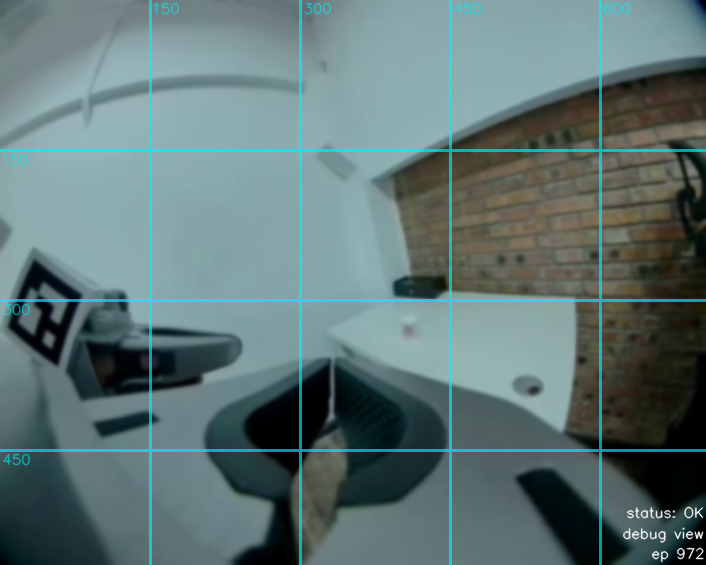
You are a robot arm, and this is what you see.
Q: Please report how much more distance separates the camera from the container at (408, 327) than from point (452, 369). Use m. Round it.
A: 0.16m
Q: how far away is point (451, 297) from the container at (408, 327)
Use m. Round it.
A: 0.40m
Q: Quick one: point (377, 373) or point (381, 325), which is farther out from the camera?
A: point (381, 325)
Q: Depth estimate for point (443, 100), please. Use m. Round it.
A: 0.53m
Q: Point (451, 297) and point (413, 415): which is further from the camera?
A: point (451, 297)
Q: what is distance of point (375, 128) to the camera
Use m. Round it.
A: 0.81m
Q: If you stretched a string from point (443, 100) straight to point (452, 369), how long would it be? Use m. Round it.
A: 0.89m
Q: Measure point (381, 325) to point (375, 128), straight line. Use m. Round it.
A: 0.93m
